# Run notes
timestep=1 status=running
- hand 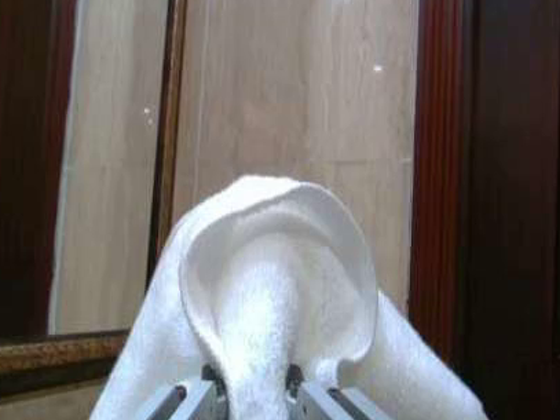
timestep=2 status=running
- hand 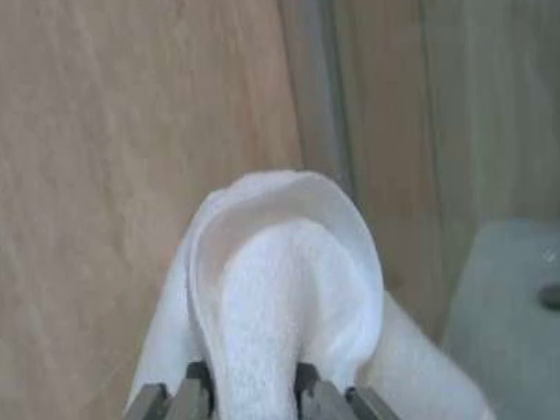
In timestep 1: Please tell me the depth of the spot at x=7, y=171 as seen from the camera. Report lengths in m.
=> As far as I can tell, the spot at x=7, y=171 is 1.096 meters from the camera.
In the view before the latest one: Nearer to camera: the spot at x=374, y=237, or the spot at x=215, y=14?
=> Comparing the spot at x=374, y=237 with the spot at x=215, y=14, the nearer to the camera is the spot at x=374, y=237.
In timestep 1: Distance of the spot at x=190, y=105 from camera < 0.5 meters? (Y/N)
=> N
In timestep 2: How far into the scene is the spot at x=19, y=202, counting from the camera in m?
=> As far as I can tell, the spot at x=19, y=202 is 0.192 meters from the camera.
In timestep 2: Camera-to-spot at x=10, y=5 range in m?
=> The photo places the spot at x=10, y=5 at a depth of 0.188 meters.
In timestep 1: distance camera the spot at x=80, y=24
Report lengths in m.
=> The distance between the camera and the spot at x=80, y=24 comes out to 1.046 meters.
